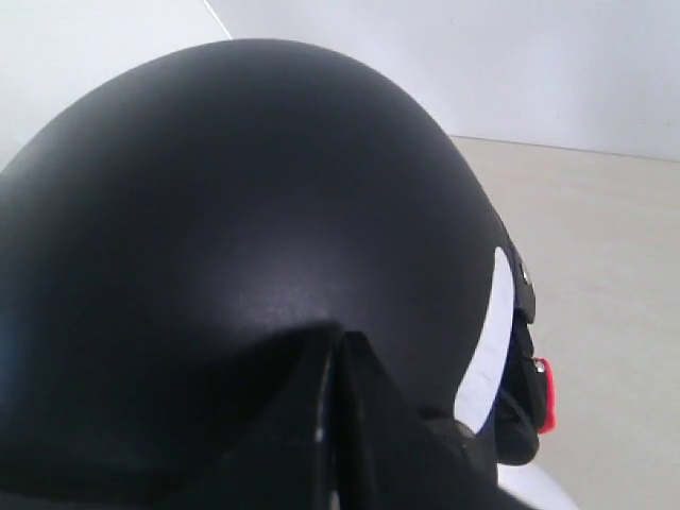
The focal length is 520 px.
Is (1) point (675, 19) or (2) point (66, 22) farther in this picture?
(2) point (66, 22)

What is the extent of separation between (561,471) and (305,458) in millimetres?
388

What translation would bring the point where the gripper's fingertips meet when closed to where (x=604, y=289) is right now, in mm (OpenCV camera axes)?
(235, 19, 345)

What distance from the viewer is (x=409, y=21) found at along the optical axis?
61.8 cm

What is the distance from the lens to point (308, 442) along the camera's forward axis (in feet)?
0.24

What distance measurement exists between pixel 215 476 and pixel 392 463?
2.3 centimetres

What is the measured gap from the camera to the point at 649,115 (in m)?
0.52

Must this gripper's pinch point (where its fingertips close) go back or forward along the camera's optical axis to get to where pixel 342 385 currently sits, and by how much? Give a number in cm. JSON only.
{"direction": "back", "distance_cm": 2.4}

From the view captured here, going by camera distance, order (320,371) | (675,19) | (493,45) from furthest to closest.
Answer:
(493,45), (675,19), (320,371)

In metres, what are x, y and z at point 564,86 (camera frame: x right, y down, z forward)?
(0.236, -0.152, 0.551)

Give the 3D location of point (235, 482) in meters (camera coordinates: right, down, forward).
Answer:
(-0.012, 0.030, 0.064)

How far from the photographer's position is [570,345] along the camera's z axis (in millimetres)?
448

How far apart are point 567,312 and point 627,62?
0.785ft

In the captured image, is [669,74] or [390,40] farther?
[390,40]

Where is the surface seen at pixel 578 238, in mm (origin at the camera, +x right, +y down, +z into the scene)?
(234, 6, 513)

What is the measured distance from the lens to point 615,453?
1.243 ft

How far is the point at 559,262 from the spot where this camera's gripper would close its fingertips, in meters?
0.44

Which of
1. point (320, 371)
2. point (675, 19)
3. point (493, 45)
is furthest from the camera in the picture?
point (493, 45)

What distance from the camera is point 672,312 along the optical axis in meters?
0.42

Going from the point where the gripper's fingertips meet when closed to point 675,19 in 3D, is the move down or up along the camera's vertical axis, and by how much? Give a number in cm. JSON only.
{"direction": "up", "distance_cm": 20.5}

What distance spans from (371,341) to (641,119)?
52.4 cm

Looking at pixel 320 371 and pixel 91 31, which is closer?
pixel 320 371

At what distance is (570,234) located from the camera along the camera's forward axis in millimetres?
521

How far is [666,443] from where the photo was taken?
14.44 inches

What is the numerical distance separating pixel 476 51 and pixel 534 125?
0.362 ft

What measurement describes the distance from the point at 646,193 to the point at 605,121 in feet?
0.30

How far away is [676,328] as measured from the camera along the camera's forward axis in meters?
0.41
